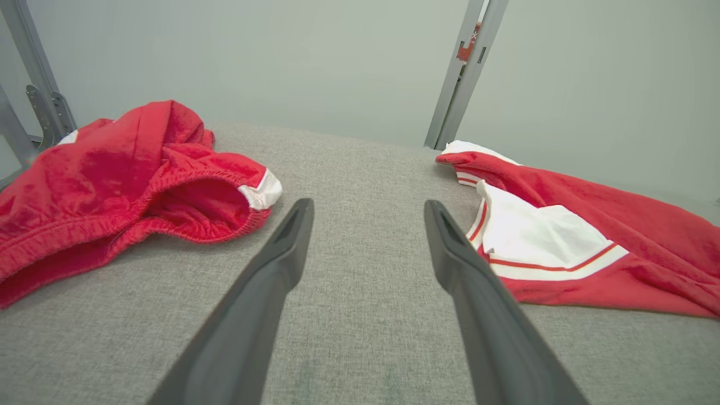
Tell me the distance from the camera to the elastic waistband located at x=185, y=185.

0.207 m

How far is point x=333, y=296 from me, looking through this camera?

0.195 m

Taking depth into account, what's the distance between point x=484, y=301 and the elastic waistband located at x=185, y=185?

0.217 m

Given point x=517, y=174 and point x=219, y=15, return the one farther from the camera.

Point x=219, y=15

Depth reading at point x=584, y=135?

0.722 m

